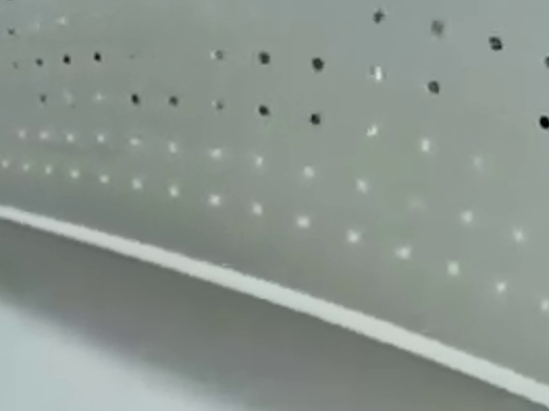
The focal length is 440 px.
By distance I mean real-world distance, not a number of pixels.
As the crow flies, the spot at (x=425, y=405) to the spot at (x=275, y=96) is 6.1 inches.
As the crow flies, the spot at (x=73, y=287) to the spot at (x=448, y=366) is 8.2 inches.
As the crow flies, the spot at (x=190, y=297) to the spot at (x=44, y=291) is 3.3 inches.
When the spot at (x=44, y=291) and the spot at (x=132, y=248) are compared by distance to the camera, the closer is the spot at (x=44, y=291).
